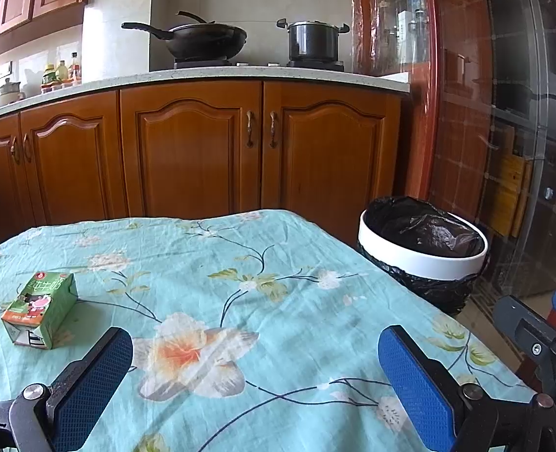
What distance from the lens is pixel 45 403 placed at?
2.12 inches

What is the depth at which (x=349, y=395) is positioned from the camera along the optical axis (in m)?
0.179

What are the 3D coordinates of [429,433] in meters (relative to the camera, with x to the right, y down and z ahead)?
(0.046, 0.059, 0.065)

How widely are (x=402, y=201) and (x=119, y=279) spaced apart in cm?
44.5

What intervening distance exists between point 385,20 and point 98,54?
1263 mm

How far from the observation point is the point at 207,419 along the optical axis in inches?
6.23

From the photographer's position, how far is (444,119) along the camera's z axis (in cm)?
74.4

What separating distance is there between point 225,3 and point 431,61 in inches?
39.91

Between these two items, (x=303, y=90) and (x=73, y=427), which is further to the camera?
(x=303, y=90)

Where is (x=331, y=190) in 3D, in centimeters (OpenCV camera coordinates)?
(17.5, -11.8, 97.7)

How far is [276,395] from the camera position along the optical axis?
18.0 cm

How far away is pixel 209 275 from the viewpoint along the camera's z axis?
0.327m

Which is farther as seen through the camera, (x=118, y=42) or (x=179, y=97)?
(x=118, y=42)

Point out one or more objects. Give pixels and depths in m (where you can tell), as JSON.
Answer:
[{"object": "floral tablecloth", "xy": [248, 435], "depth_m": 0.150}, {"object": "bin", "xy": [424, 249]}, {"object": "wok", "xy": [204, 41], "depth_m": 0.932}, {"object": "pot", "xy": [312, 41], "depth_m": 0.985}, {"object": "green drink carton", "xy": [40, 308], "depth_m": 0.194}]

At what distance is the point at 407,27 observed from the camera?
90.8cm

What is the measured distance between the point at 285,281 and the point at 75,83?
1.356 metres

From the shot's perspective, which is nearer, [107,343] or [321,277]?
[107,343]

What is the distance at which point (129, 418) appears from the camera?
0.486ft
